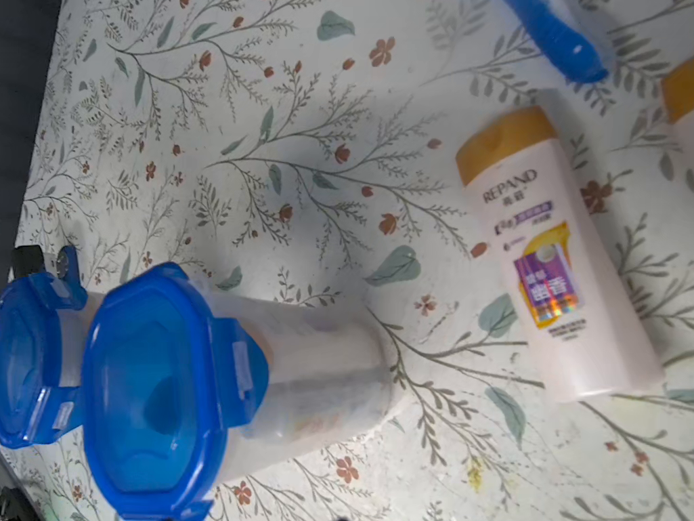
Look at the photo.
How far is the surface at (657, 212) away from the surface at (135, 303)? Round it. 9 inches.
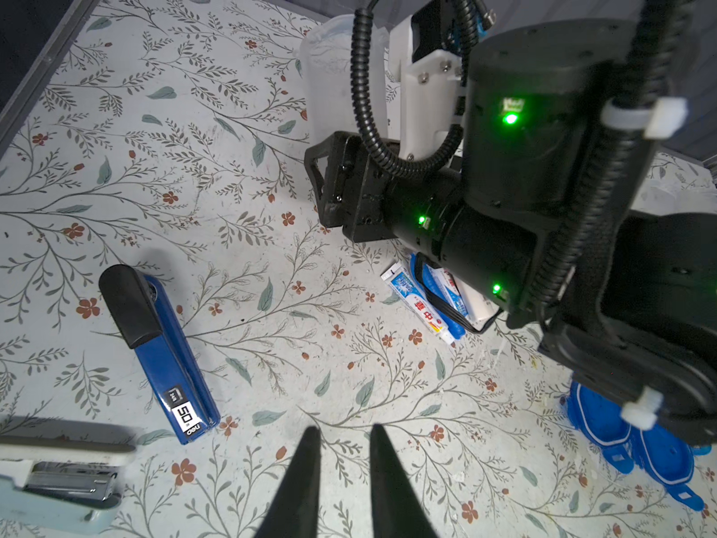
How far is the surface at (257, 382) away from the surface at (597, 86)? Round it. 12 inches.
